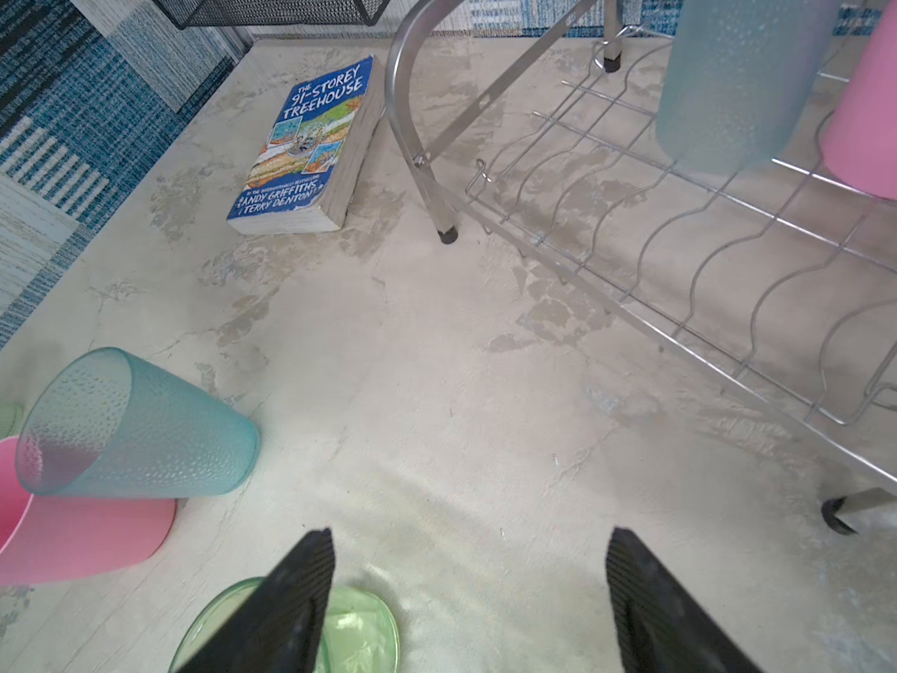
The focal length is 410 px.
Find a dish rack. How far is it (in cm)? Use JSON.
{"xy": [593, 130], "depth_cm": 37.0}
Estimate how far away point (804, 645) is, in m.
0.194
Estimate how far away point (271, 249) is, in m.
0.419
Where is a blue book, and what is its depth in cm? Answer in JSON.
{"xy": [293, 197], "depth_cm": 39.3}
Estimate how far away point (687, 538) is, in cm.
22.4
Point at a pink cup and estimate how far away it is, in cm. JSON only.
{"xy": [33, 538], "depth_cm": 22.9}
